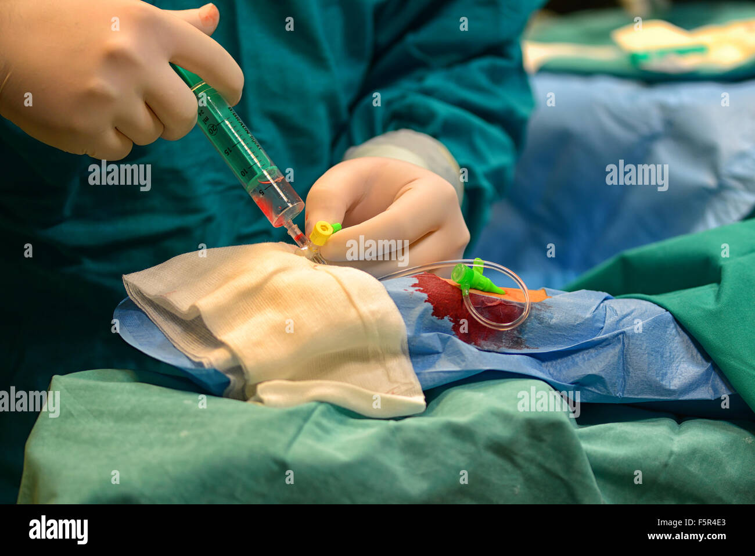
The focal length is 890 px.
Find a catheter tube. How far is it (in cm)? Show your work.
Location: (467, 290)
Edges: (380, 276), (528, 308)
Apparent span = √((528 − 380)² + (308 − 276)²) = 151 px
Actual span ≈ 7.7 cm
Distance = focal length × actual span / apparent span = 890 × 7.7 / 151 = 45.4 cm
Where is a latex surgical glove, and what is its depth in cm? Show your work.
Location: (387, 215)
Edges: (306, 200), (468, 230)
Apparent span = √((468 − 306)² + (230 − 200)²) = 165 px
Actual span ≈ 9.4 cm
Distance = focal length × actual span / apparent span = 890 × 9.4 / 165 = 50.7 cm
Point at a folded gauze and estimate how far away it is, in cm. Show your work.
Location: (284, 327)
Edges: (125, 275), (415, 375)
Apparent span = √((415 − 125)² + (375 − 275)²) = 307 px
Actual span ≈ 14.4 cm
Distance = focal length × actual span / apparent span = 890 × 14.4 / 307 = 41.7 cm
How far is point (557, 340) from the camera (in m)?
0.45
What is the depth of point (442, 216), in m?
0.52
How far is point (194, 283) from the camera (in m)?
0.44
